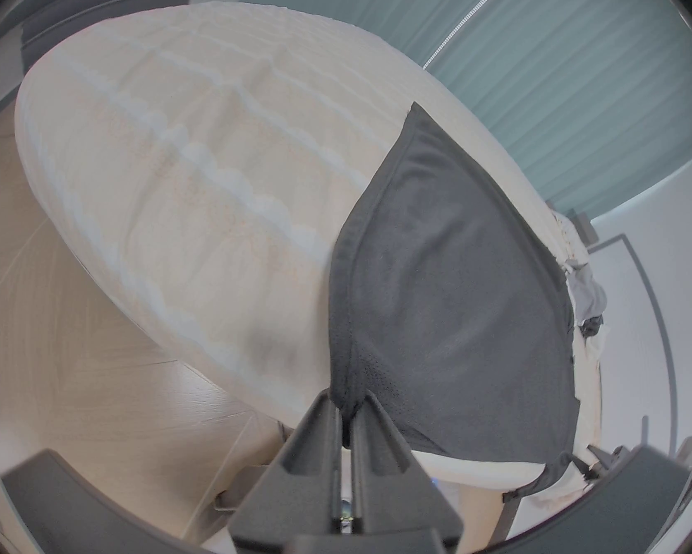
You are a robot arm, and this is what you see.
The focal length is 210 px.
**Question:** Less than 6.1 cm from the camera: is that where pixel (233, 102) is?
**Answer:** No.

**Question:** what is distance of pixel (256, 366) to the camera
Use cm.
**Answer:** 9.6 cm.

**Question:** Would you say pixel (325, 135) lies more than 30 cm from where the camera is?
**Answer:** No.

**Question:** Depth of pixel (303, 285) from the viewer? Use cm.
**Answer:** 11.0 cm.

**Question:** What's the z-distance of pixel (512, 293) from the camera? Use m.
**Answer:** 0.217 m.

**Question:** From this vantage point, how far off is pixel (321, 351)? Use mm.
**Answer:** 105 mm.

